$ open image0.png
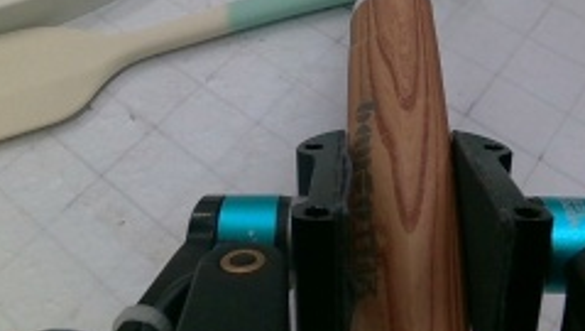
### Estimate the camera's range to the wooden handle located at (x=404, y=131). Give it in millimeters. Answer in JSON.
{"estimate_mm": 87}

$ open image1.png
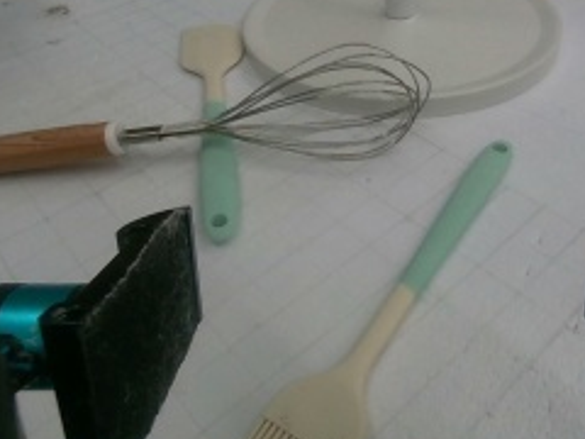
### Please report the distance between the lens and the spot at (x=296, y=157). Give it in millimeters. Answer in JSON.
{"estimate_mm": 269}

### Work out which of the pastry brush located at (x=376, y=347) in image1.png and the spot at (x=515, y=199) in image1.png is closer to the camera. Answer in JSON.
{"estimate": "pastry brush located at (x=376, y=347) in image1.png"}

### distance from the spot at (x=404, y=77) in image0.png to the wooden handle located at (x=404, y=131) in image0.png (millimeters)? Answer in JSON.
{"estimate_mm": 12}

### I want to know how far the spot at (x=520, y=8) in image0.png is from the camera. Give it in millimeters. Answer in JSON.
{"estimate_mm": 171}

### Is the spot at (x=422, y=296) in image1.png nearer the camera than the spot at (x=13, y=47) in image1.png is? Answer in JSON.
{"estimate": true}

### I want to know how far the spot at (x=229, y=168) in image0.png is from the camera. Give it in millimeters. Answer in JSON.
{"estimate_mm": 151}

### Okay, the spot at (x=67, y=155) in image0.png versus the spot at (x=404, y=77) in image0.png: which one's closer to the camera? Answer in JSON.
{"estimate": "spot at (x=404, y=77) in image0.png"}

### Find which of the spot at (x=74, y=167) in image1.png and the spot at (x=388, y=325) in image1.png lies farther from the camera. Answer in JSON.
{"estimate": "spot at (x=74, y=167) in image1.png"}

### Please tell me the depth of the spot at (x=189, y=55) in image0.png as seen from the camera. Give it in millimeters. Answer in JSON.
{"estimate_mm": 172}

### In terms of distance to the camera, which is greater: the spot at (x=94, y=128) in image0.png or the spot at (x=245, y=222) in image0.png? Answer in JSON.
{"estimate": "spot at (x=94, y=128) in image0.png"}

